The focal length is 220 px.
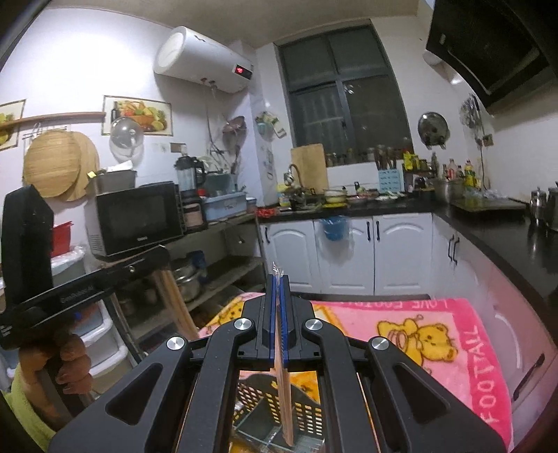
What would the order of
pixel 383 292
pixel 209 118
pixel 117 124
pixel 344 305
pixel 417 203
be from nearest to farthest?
pixel 344 305
pixel 117 124
pixel 417 203
pixel 383 292
pixel 209 118

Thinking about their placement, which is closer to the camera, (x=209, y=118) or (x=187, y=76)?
(x=187, y=76)

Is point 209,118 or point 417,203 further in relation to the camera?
point 209,118

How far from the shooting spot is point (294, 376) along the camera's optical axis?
0.369 m

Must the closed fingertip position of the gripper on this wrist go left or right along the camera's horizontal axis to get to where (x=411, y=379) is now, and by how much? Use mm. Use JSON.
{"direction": "right", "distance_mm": 43}

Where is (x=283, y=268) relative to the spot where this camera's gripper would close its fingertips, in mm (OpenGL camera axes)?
(46, -271, -1525)

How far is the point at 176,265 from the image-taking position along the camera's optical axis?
1073 mm

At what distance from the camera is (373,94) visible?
1570 mm

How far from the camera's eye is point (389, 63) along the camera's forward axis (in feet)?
4.391

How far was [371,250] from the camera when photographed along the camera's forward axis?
1.310 m

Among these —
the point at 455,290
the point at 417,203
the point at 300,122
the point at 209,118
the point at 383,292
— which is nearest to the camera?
the point at 455,290

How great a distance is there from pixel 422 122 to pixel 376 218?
1.008 meters

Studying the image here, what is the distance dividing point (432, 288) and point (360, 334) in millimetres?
1016

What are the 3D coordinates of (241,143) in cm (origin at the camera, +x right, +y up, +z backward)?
(-32.2, 78.6, -184.0)

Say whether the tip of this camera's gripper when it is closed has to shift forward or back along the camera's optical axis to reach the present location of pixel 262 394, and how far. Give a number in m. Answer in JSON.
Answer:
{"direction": "forward", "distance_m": 0.110}

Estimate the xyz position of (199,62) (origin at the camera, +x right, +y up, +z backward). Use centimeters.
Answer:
(-55.6, 119.7, -112.1)

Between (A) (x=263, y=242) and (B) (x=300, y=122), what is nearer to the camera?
(A) (x=263, y=242)

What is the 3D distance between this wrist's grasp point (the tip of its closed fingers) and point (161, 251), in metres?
0.110

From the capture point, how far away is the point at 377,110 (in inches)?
62.80

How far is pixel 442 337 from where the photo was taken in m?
0.345

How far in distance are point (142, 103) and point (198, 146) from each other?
60.6cm

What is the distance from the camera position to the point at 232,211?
146.4cm

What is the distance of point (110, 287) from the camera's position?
106mm

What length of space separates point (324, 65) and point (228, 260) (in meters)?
2.143

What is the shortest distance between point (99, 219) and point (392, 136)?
2.130m

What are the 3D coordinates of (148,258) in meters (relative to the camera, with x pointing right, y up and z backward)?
(-0.106, -0.024, -0.153)

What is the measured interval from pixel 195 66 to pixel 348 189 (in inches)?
63.10
